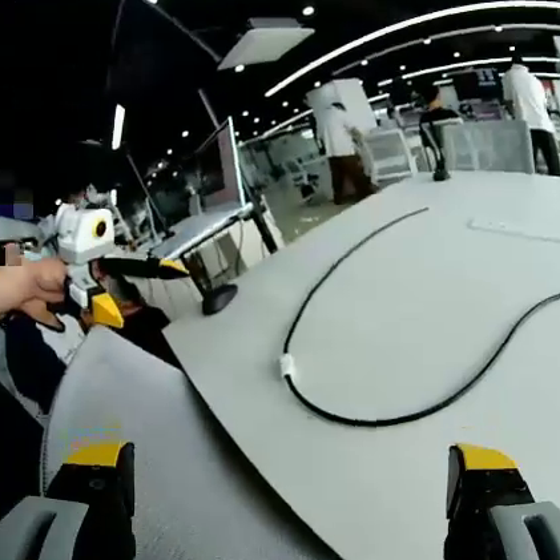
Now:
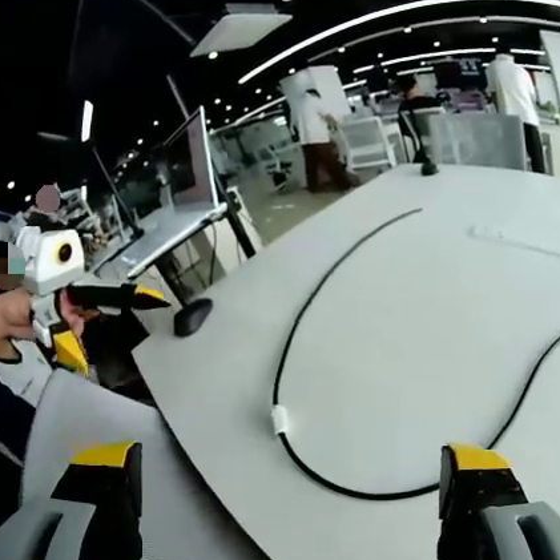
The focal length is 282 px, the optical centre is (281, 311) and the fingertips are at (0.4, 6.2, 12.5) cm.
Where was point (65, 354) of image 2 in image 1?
[102, 312]
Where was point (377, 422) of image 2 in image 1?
[373, 367]
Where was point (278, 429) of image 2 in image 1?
[284, 372]
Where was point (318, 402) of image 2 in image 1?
[323, 354]
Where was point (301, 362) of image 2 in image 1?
[311, 325]
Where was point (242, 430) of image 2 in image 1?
[256, 379]
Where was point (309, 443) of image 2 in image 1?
[312, 384]
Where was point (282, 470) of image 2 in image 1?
[287, 406]
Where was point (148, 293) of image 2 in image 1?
[172, 266]
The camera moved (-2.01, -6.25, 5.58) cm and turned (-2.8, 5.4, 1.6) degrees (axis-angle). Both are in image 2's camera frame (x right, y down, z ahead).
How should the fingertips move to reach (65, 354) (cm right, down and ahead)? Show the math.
In image 1: (102, 312)
Lens distortion: too large to triangulate
Depth by eye ≈ 19.2 cm
Right of the camera ≈ -19.0 cm
Down from the camera ≈ 3.8 cm
From the fingertips = (right, down, depth) − fingertips = (-19.0, 3.8, 19.2) − (0.4, 6.2, 12.5) = (-19.4, -2.4, 6.7) cm
Between the fingers? no
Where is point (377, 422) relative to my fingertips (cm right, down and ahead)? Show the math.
In image 1: (373, 367)
Lens distortion: too large to triangulate
Depth by eye ≈ 24.7 cm
Right of the camera ≈ 9.2 cm
Down from the camera ≈ 10.7 cm
From the fingertips = (right, down, depth) − fingertips = (9.2, 10.7, 24.7) − (0.4, 6.2, 12.5) = (8.8, 4.5, 12.2) cm
Between the fingers? no
